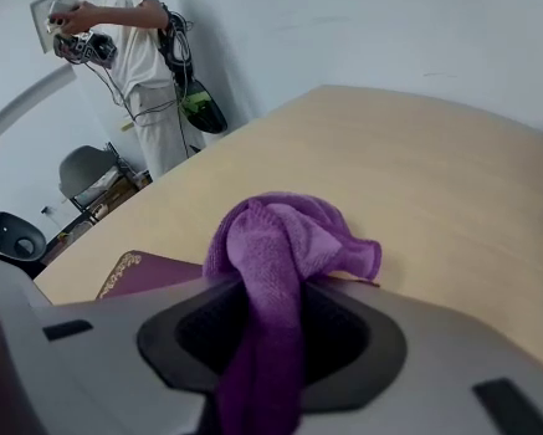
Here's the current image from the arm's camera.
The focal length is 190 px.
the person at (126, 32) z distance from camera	402 millimetres
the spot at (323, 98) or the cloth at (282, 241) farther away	The spot at (323, 98)
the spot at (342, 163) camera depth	263 millimetres
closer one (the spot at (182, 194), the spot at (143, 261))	The spot at (143, 261)
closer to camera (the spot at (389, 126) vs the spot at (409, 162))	The spot at (409, 162)
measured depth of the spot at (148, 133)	668 millimetres
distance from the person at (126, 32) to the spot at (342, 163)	964 millimetres
